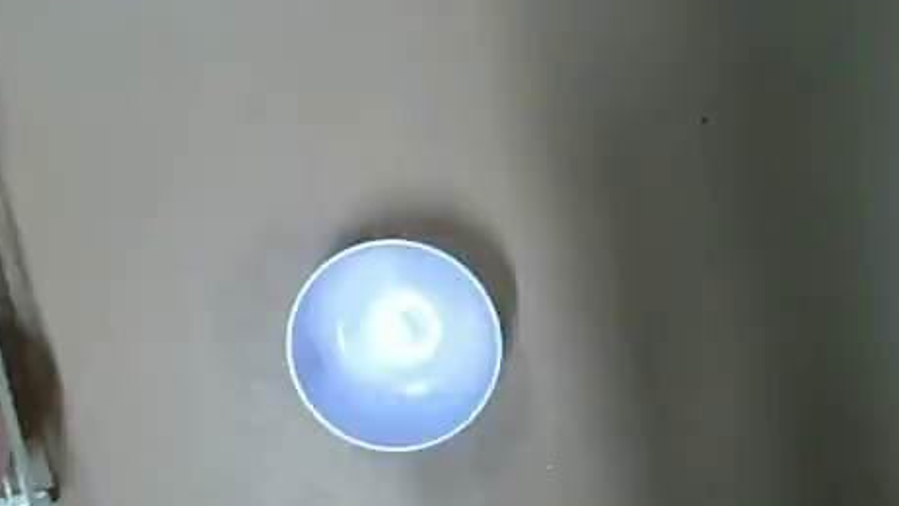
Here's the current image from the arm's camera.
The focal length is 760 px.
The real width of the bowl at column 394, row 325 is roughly 13.6 centimeters.
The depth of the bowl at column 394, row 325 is 51.0 centimeters.
